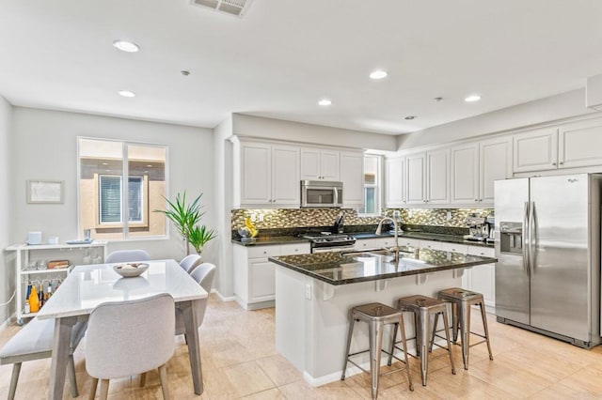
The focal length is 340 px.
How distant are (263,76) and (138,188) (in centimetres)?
292

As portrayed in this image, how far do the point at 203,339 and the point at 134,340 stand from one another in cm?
168

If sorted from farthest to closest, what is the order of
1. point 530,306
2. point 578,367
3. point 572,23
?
point 530,306
point 578,367
point 572,23

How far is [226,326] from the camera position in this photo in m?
3.94

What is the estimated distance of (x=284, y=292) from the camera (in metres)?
3.05

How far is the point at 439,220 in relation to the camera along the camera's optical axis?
5.71 m

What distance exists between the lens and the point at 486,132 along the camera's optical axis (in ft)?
14.8

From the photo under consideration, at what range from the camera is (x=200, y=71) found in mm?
3109

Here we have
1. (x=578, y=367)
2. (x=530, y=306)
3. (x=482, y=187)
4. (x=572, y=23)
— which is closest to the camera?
(x=572, y=23)

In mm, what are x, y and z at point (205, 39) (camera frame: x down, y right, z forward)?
(-1187, -707, 2498)

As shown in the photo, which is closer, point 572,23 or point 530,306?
point 572,23

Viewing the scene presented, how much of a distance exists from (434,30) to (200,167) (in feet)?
13.1

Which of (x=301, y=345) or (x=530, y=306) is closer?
(x=301, y=345)

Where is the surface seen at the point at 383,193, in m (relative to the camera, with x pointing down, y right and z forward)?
(-0.11, 1.55, 6.34)

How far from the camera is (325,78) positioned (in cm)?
328

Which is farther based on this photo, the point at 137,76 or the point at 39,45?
the point at 137,76

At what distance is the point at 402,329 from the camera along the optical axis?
2598 millimetres

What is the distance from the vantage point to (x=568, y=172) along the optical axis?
12.2 feet

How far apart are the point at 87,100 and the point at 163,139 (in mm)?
1260

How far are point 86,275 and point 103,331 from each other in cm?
137

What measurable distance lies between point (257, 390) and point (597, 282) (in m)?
3.48

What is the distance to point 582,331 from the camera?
3.34 meters

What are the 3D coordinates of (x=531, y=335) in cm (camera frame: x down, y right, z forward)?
(147, 249, 364)
